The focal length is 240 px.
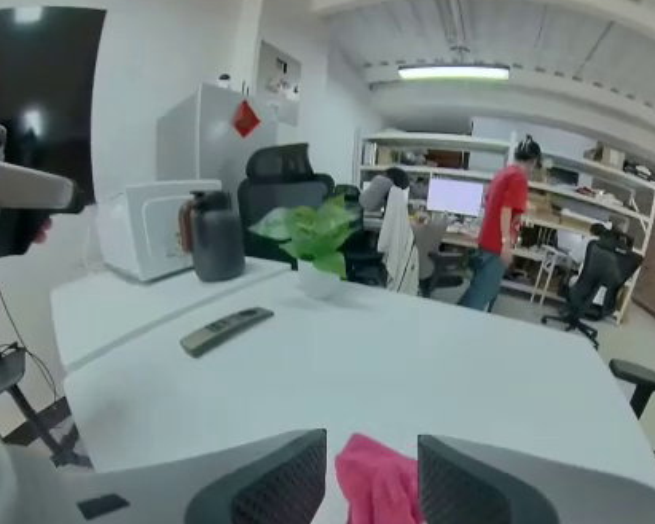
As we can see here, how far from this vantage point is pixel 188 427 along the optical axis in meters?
0.205

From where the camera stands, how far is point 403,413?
0.217 meters

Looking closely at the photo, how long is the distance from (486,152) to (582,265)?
196.1 cm

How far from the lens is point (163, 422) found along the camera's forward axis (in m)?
0.208

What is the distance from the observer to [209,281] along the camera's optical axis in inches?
23.86

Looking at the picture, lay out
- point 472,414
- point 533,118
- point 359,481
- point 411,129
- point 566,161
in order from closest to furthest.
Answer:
point 359,481 < point 472,414 < point 566,161 < point 533,118 < point 411,129

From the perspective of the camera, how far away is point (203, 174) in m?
1.138

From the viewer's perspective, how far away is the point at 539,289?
7.298 ft

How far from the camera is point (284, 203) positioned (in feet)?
3.839

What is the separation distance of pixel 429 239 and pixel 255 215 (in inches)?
40.76

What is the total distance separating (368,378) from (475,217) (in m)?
2.640

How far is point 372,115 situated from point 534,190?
2544mm

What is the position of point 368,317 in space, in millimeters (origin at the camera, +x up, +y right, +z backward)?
(-105, 77, -442)

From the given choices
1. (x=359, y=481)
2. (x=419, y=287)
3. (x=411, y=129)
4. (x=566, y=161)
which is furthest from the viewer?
(x=411, y=129)

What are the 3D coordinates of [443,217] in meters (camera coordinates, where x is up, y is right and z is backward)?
(0.537, 1.261, -2.498)

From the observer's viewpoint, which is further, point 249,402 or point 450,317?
point 450,317

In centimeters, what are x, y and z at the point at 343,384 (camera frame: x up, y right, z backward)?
(-14.9, 1.6, -26.8)

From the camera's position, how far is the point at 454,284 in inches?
60.53

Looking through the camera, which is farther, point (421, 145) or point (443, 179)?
point (421, 145)

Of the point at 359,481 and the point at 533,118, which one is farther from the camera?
the point at 533,118

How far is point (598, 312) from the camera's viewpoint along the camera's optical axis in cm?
122.5

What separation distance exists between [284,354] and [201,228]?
393mm

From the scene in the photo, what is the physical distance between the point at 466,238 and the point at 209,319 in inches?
82.75
